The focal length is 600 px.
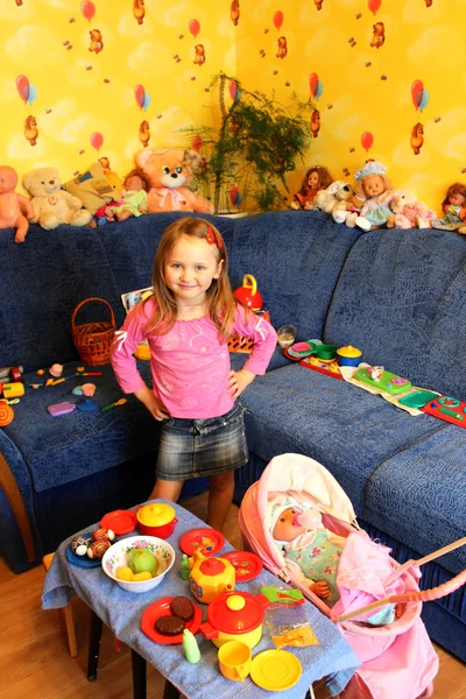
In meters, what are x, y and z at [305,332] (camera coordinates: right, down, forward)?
(0.31, -0.07, 2.57)

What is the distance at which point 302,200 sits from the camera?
9.29 ft

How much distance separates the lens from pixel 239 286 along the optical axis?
2797 mm

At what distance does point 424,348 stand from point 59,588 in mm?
1421

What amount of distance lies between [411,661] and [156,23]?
9.21 feet

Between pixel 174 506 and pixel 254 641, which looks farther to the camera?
pixel 174 506

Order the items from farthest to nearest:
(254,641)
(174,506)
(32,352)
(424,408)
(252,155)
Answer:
(252,155)
(32,352)
(424,408)
(174,506)
(254,641)

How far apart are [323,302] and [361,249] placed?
27cm

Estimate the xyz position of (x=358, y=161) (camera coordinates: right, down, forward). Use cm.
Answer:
(57, -85, 272)

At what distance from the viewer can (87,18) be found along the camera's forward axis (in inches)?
104

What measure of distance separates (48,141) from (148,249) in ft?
2.15

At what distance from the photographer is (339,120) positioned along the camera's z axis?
2.75m

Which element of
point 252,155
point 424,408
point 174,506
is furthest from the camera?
point 252,155

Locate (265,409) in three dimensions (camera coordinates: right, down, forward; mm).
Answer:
(108, 203, 2037)

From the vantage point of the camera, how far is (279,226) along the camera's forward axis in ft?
8.94

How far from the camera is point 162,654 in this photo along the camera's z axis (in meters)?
1.10

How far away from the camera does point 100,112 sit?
9.16 feet

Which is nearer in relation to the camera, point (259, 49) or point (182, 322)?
point (182, 322)

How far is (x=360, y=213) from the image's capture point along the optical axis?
2.54 m

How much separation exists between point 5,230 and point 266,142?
4.16 ft

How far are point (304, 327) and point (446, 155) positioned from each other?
88 centimetres

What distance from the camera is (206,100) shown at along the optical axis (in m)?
3.15

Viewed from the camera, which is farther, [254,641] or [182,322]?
[182,322]
